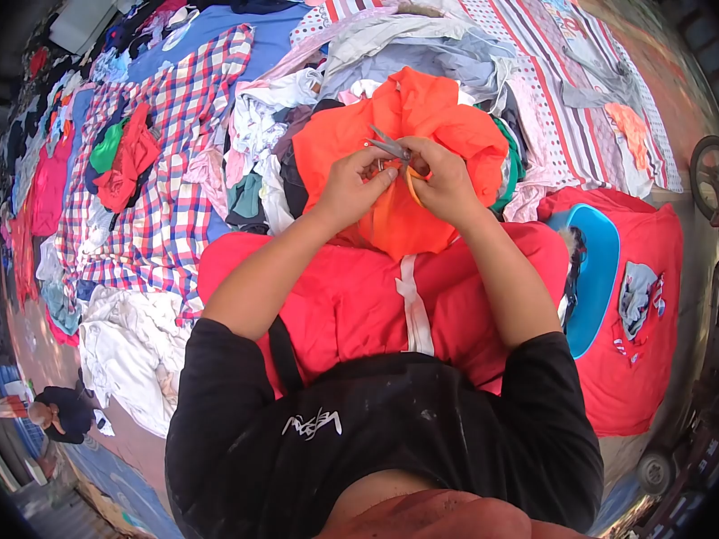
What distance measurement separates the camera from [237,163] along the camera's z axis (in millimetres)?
800

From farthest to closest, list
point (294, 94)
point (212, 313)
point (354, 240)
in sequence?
point (294, 94) → point (354, 240) → point (212, 313)

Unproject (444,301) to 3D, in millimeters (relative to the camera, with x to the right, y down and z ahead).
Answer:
(151, 57, 470)

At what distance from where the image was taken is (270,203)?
0.756 meters

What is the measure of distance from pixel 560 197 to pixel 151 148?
1.646m

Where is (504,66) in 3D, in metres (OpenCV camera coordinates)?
(0.418, -0.568, 0.542)

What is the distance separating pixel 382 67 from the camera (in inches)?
26.44

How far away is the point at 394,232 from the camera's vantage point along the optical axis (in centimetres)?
48.7

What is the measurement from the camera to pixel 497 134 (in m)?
0.494

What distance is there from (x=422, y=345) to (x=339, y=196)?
0.288 meters

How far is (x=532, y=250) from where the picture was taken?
0.378m

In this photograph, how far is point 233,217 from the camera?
77.9 centimetres

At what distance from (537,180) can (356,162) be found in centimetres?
67.4

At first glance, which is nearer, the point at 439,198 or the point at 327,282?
the point at 439,198

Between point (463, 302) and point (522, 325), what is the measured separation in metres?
0.136

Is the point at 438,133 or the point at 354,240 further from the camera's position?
the point at 354,240

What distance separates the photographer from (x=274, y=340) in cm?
41.9

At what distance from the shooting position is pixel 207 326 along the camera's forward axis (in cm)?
33.6

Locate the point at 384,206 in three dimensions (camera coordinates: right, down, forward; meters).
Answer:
(0.040, -0.098, 0.421)

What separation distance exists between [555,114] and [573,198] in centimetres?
35.2

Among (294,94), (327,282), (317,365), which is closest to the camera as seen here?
(317,365)

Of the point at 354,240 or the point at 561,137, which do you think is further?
the point at 561,137

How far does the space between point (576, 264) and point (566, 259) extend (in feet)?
1.704
